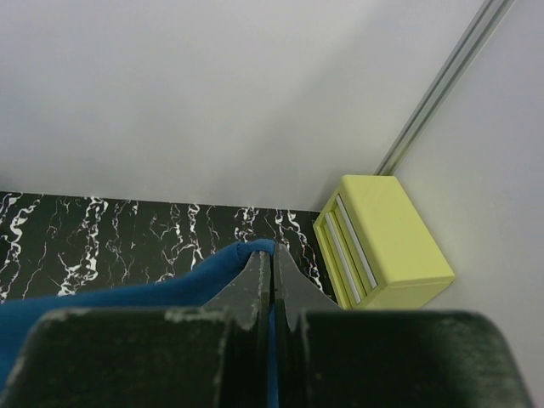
> Let me know the depth of point (35,102). Measure in centimeters.
57.1
> What's the z-distance of point (198,245) from the camera (centimeters)?
74.8
> Can you tell how much farther the camera is from point (252,206) than from point (289,75) (centimeters)?
25.6
